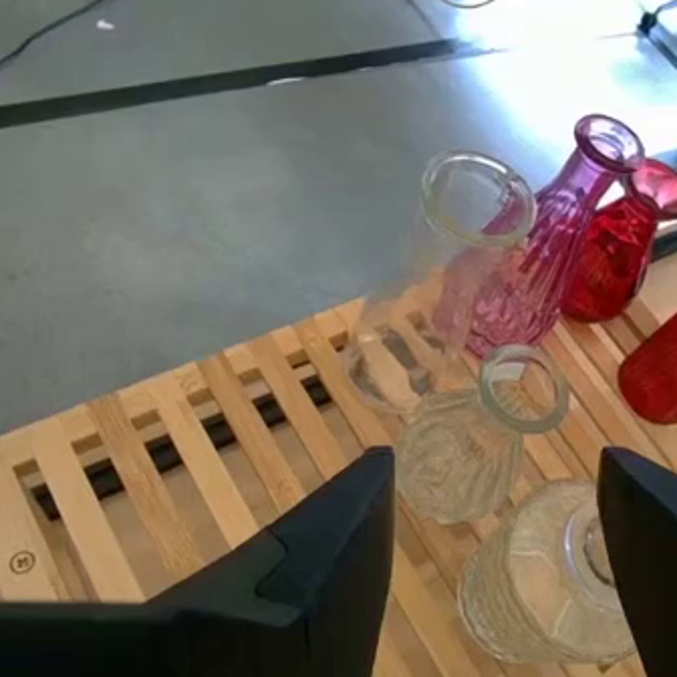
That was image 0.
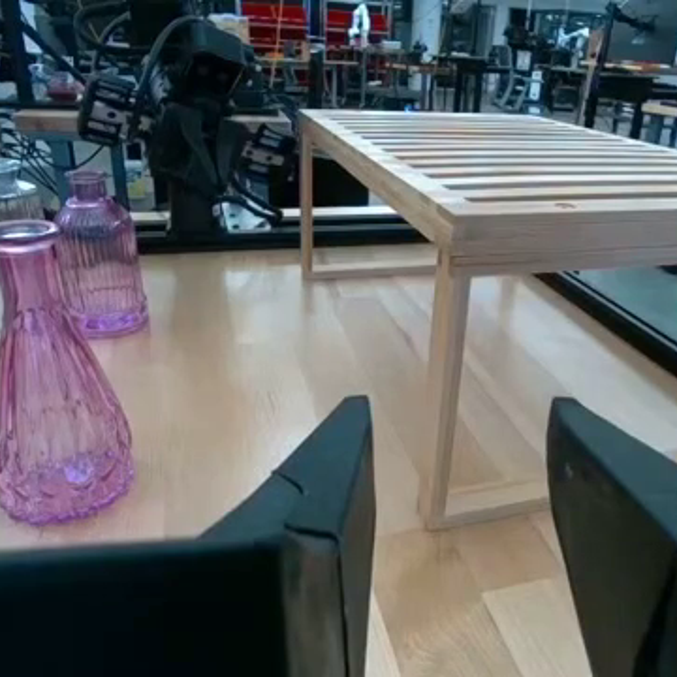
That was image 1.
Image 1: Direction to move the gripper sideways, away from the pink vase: right.
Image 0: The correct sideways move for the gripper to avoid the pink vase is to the left.
